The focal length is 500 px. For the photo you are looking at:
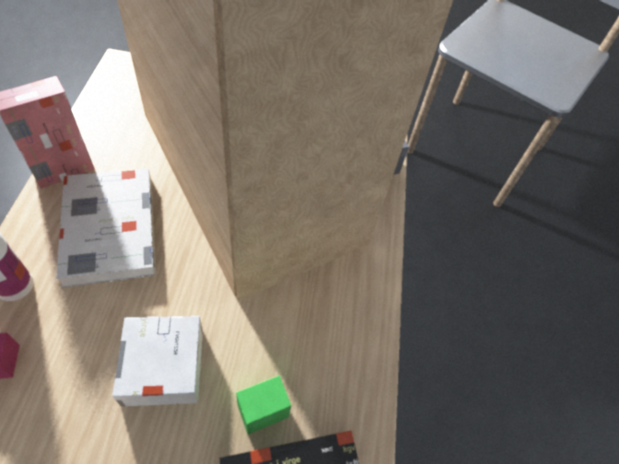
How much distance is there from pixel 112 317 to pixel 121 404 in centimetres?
13.6

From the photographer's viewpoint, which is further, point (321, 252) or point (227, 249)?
point (321, 252)

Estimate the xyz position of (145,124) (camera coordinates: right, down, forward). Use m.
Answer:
(-0.316, -0.207, 0.983)

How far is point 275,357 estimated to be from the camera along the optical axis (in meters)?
0.745

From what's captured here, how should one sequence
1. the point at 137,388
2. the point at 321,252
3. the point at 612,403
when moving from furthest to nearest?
the point at 612,403 > the point at 321,252 > the point at 137,388

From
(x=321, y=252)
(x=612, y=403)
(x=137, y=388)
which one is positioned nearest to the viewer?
(x=137, y=388)

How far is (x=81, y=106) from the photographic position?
99.5 centimetres

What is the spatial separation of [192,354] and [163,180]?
0.356m

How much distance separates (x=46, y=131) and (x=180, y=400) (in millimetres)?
465

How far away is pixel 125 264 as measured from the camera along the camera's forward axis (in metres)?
0.778

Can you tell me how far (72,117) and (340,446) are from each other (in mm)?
635

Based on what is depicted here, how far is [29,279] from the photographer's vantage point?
76.1 centimetres

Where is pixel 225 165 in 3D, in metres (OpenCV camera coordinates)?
(-0.090, -0.071, 0.541)

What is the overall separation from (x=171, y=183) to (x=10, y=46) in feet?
5.287

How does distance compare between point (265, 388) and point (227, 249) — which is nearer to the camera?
point (265, 388)

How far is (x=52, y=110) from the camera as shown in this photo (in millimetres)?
777

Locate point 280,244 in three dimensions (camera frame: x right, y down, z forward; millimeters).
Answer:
(-41, 18, 717)

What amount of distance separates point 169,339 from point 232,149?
0.315m

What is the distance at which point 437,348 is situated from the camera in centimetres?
147.3

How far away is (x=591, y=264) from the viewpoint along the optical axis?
1.693 metres

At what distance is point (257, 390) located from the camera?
65.6cm

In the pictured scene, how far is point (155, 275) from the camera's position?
0.803m

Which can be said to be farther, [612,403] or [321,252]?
[612,403]
